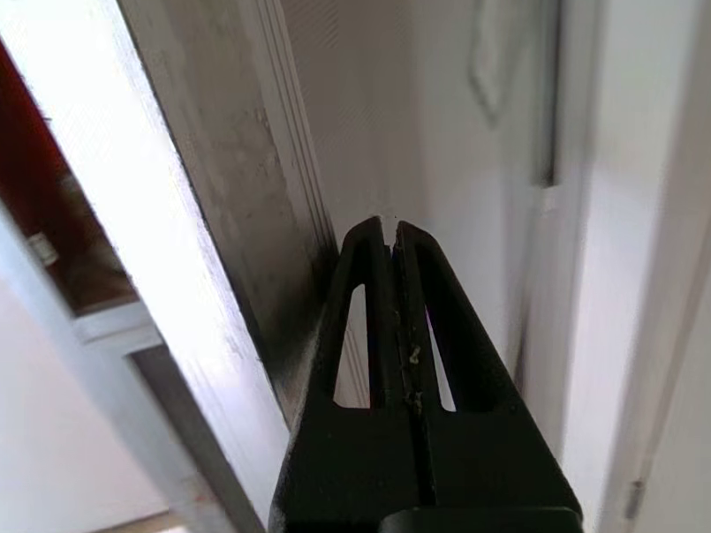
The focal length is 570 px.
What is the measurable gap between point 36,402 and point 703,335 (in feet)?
3.370

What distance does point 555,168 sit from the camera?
2.257 feet

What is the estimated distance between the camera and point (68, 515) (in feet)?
3.977

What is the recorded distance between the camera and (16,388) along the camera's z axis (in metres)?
0.975

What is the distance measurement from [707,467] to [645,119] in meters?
0.397

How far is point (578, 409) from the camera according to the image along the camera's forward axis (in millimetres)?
916

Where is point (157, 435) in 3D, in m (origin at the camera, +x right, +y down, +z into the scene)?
(-0.283, 0.240, 0.811)

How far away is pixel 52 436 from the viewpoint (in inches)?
41.86

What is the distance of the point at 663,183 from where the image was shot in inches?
21.26

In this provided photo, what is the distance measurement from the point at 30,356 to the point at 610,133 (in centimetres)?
92.9

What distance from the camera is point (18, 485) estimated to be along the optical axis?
112.0 centimetres

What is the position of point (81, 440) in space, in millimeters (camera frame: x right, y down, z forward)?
(-528, 335, 1088)

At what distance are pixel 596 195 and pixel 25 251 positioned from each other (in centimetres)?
64.1

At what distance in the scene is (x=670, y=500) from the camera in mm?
745

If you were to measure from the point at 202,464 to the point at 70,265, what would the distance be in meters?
0.384

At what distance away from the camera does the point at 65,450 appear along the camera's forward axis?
42.97 inches

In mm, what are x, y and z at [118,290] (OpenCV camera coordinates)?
(-288, 29, 685)

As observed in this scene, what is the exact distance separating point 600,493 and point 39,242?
0.863m
